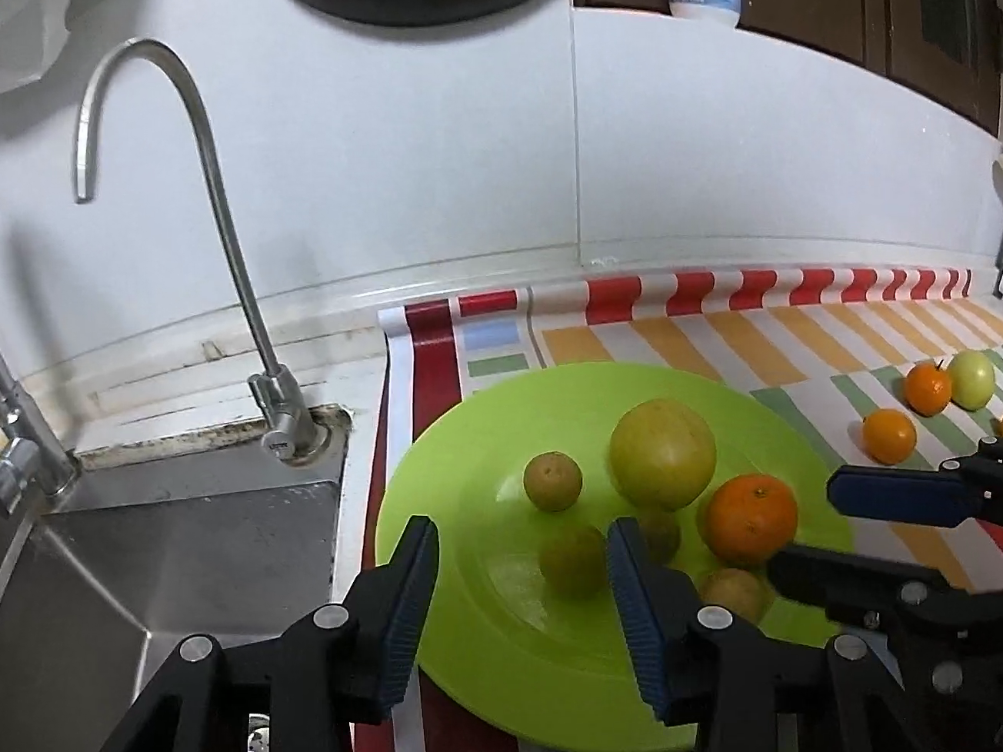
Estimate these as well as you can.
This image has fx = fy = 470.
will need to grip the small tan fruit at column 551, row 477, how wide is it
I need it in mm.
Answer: ~27 millimetres.
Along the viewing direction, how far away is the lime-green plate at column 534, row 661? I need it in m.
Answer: ~0.155 metres.
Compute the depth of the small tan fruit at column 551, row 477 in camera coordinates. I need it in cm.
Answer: ~20.8 centimetres.
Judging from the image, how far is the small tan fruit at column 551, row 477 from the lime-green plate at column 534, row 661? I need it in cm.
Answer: ~8.2 centimetres.
